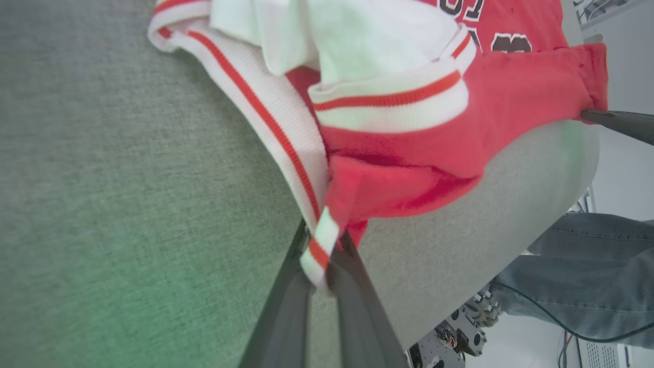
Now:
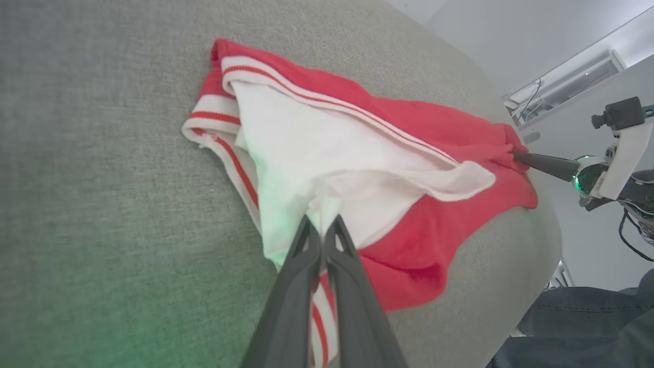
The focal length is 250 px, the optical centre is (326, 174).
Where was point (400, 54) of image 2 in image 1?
out of view
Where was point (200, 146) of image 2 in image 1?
[171, 50]
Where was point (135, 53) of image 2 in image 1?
out of view
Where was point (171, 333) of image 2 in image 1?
[159, 253]
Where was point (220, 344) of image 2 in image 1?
[211, 262]
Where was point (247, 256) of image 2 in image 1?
[232, 178]
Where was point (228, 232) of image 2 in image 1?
[209, 152]
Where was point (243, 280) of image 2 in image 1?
[231, 202]
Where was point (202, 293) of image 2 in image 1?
[186, 215]
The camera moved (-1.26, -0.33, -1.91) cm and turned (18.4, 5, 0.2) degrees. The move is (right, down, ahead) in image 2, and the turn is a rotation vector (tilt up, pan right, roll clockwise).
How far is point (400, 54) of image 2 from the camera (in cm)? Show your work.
Same point in image 1: out of view, so can't triangulate
Depth by eye ≈ 30.3 cm
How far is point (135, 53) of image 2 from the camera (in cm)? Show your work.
Same point in image 1: out of view, so can't triangulate
Depth by eye ≈ 13.2 cm
